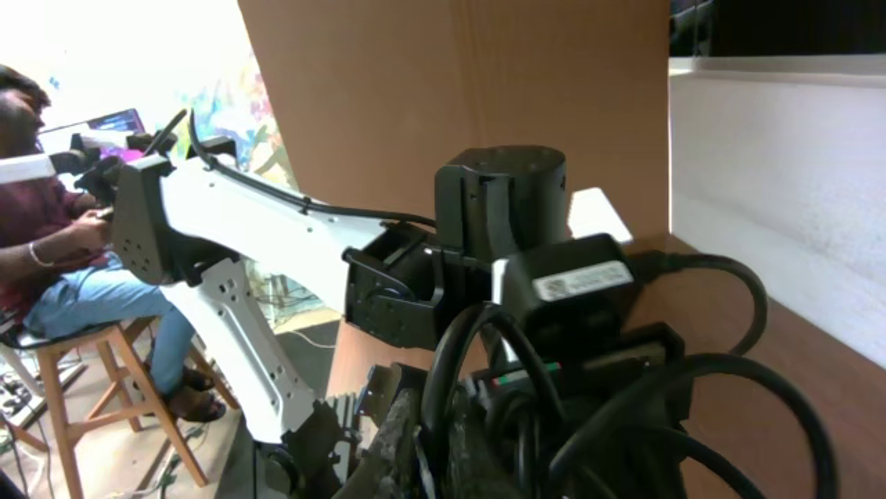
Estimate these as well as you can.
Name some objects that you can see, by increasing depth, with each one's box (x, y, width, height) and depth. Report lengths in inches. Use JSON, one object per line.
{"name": "brown cardboard sheet", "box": [239, 0, 430, 237], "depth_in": 35.2}
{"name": "wooden stool", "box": [18, 317, 190, 182], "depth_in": 59.2}

